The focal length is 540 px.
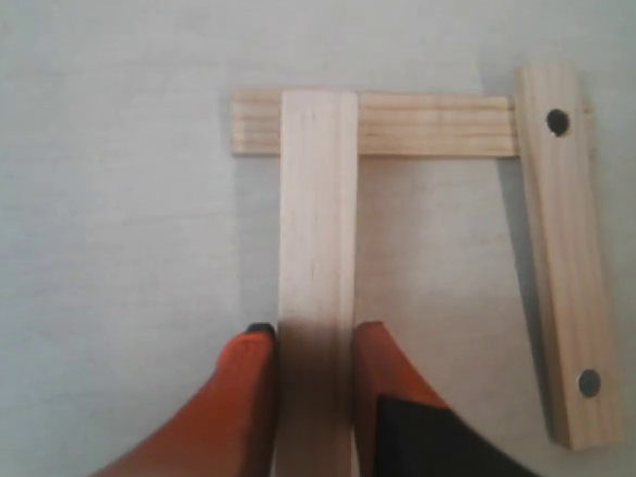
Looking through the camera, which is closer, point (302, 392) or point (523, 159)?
point (302, 392)

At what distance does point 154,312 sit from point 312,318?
0.048m

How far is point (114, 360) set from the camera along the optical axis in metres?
0.137

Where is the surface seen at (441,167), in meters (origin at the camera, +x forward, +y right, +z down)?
(0.160, 0.037, -0.021)

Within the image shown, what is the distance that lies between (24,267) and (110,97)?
4.9cm

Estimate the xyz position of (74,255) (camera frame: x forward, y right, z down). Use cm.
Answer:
(13.7, -6.2, 0.4)

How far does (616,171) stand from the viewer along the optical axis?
0.579 ft

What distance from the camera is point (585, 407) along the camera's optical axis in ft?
0.498

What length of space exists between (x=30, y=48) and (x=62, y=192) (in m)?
0.039

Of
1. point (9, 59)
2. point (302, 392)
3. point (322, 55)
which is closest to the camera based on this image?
point (302, 392)

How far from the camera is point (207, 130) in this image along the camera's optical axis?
0.487ft

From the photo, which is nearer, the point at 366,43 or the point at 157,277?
the point at 157,277

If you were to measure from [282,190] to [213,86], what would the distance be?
0.170ft

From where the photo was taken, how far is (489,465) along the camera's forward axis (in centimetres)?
6.7

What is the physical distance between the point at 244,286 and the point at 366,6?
93 millimetres

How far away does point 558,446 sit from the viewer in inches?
6.34

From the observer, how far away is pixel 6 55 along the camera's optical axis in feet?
0.454

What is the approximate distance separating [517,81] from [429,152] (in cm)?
3.5

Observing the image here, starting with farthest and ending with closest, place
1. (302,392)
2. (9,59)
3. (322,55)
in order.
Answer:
(322,55), (9,59), (302,392)

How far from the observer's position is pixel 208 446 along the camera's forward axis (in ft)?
0.225

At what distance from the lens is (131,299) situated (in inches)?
5.48

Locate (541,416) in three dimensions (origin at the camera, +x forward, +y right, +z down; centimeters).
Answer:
(16.0, 6.5, 5.1)
